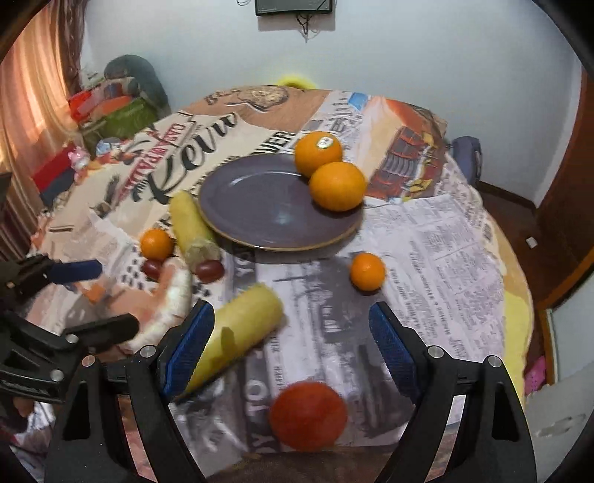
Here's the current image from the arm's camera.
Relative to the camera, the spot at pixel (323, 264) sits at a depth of nine inches.
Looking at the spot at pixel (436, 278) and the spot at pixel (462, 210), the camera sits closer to the spot at pixel (436, 278).
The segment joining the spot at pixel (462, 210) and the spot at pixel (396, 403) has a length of eleven inches.
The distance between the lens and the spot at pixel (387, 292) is eight inches.
